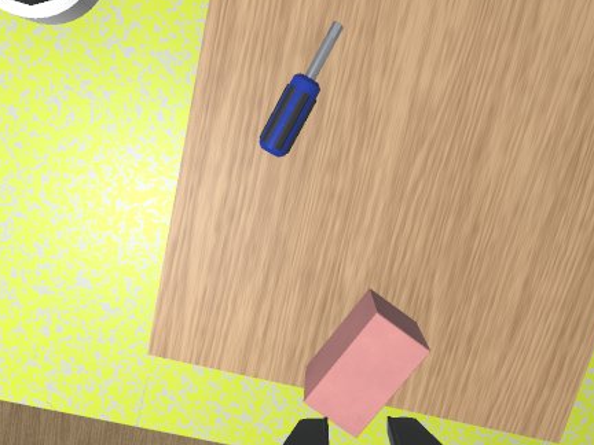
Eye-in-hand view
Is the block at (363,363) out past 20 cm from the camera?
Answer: Yes.
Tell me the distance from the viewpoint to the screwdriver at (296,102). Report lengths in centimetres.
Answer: Approx. 30.9 cm.
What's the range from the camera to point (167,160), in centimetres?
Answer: Approx. 34.4 cm.
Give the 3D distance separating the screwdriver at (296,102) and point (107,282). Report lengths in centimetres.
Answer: Approx. 20.0 cm.
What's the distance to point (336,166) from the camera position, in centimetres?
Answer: Approx. 33.7 cm.
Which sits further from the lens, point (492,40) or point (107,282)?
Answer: Point (107,282).
